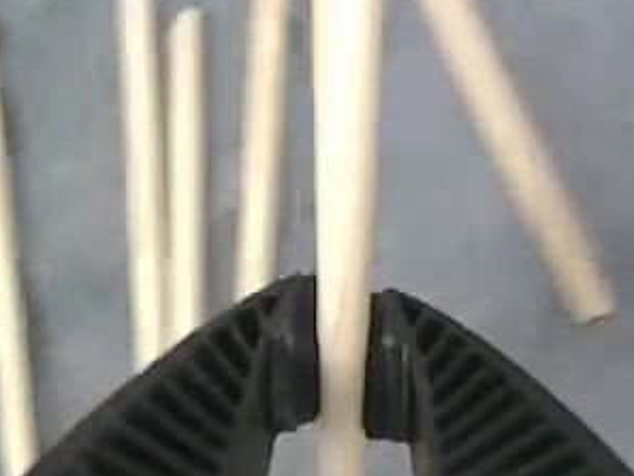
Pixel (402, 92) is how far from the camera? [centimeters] 21.0 centimeters
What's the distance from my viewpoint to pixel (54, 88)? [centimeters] 20.8 centimeters
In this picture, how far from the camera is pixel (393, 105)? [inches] 8.3 inches
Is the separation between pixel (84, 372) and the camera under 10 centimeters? No
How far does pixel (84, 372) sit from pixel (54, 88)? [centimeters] 6.3 centimeters
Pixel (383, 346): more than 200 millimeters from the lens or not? No
